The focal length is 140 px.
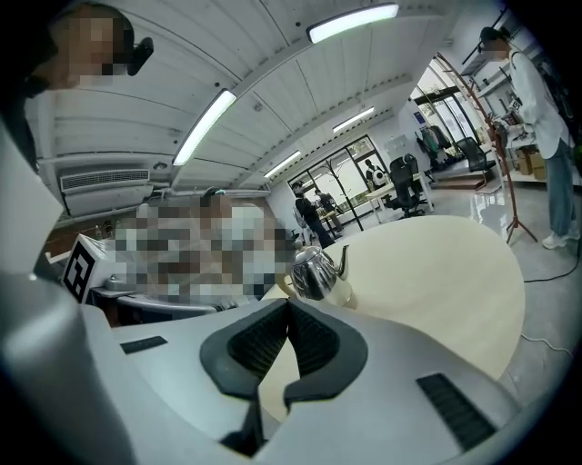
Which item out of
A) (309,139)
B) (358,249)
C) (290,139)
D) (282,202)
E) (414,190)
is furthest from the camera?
(282,202)

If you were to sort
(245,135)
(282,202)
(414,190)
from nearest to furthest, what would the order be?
(414,190) < (245,135) < (282,202)

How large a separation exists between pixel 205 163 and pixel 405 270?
342.2 cm

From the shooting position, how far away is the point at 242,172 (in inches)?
146.03

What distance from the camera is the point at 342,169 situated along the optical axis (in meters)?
4.818

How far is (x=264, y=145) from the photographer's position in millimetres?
2999

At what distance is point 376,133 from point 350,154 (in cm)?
120.9

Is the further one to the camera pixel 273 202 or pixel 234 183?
pixel 273 202

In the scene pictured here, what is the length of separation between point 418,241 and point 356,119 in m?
3.833

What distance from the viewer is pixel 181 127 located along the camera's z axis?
1.346m

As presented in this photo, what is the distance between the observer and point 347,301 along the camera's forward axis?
1.112ft

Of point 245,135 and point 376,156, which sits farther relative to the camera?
point 376,156

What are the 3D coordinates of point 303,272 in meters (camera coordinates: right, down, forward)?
(0.030, 0.100, 0.348)

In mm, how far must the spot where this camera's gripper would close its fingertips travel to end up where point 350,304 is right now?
327

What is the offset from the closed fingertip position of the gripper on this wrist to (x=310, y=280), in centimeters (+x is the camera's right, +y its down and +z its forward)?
(5.6, 6.7, 23.5)

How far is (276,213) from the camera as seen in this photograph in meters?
5.553

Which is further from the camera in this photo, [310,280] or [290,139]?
[290,139]

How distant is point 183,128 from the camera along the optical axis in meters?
1.378

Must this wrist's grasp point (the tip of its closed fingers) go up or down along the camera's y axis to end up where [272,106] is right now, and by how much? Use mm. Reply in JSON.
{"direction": "up", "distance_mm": 2284}

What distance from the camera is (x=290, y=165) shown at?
5000mm

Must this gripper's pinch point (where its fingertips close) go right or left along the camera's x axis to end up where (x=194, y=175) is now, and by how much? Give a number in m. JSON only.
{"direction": "left", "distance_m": 2.174}

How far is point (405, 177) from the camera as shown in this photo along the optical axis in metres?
1.845

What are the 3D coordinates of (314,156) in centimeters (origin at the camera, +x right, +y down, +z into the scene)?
(84.7, -289.2, 472.3)

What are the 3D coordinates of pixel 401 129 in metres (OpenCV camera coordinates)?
(3.829, -3.642, 3.333)

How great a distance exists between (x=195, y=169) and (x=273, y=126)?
1.871 m

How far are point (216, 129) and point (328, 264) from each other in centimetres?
266.2

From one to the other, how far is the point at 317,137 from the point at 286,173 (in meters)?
1.785
